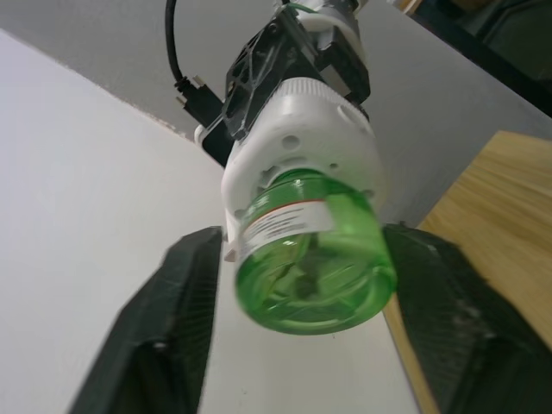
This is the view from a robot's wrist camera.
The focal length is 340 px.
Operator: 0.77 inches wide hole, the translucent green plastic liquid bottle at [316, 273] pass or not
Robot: No
